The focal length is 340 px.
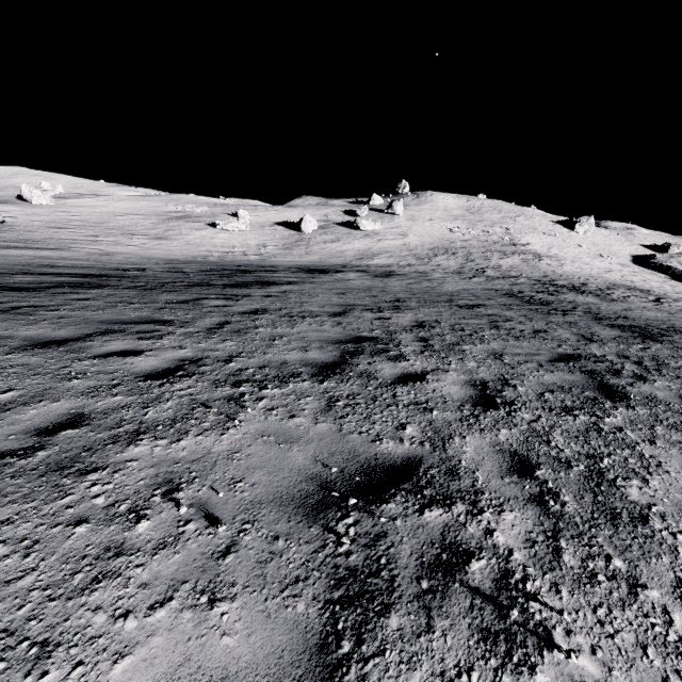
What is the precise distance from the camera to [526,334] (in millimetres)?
8391

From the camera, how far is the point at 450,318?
9680mm

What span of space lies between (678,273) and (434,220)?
33462 millimetres

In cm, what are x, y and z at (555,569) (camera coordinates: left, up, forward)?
(-131, -139, 208)

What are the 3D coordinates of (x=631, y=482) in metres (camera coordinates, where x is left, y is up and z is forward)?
(-2.52, -1.23, 2.96)

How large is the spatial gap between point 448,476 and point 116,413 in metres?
3.13

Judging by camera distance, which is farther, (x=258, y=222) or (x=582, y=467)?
(x=258, y=222)

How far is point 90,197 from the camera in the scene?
1871 inches

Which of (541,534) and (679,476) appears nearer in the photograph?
(541,534)

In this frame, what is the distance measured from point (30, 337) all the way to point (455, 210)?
2781 inches

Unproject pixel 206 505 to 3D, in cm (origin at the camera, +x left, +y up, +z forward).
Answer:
(92, -112, 232)

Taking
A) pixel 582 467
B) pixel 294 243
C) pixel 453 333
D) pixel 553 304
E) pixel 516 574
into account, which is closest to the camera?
pixel 516 574

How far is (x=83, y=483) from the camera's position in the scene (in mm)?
2406

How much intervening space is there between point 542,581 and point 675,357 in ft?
26.4

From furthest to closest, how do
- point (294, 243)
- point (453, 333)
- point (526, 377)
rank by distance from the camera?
1. point (294, 243)
2. point (453, 333)
3. point (526, 377)

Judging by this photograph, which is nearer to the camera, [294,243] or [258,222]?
[294,243]

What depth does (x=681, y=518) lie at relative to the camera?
2584mm

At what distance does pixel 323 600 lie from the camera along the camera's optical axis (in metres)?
1.79

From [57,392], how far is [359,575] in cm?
362

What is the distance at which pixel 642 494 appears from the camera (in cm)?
281

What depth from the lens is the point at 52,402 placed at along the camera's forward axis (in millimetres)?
3410

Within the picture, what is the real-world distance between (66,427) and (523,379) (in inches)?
224

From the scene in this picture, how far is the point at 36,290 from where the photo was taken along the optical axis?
29.2 ft
